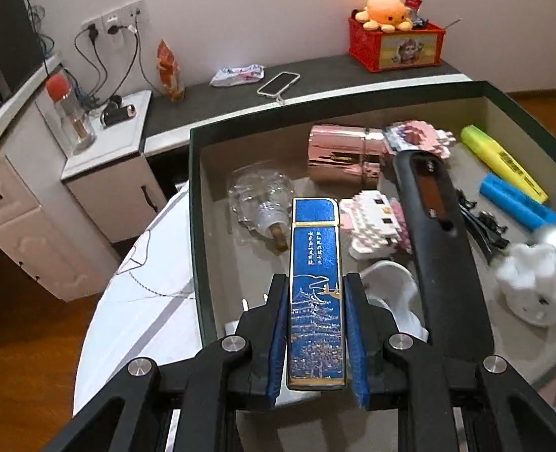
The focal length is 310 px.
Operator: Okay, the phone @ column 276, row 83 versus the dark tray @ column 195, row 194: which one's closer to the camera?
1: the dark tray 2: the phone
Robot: 1
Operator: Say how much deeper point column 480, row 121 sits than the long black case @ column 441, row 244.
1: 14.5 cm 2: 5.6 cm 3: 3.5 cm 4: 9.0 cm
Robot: 4
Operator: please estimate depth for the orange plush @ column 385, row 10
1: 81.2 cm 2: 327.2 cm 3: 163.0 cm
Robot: 1
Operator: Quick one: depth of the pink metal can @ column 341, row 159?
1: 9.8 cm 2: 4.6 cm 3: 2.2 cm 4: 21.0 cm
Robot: 4
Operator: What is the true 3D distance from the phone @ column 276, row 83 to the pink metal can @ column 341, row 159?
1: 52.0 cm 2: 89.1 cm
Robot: 2
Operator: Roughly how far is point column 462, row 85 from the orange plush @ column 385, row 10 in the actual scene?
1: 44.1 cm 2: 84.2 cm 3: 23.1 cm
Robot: 2
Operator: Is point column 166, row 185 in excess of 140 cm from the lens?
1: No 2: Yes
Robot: 1
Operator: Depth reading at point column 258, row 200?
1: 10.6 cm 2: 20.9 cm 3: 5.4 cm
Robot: 2
